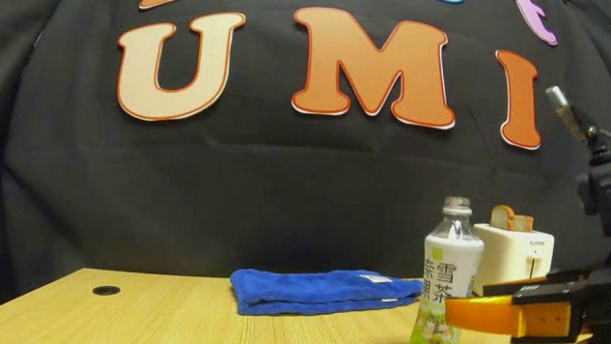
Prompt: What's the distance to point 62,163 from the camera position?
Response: about 24.2 inches

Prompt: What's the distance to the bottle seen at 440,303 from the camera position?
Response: about 10.2 inches

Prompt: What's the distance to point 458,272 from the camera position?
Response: about 10.0 inches

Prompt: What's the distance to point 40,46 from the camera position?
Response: about 24.1 inches

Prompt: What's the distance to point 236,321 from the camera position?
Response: about 17.1 inches

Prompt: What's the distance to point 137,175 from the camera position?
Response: about 25.2 inches

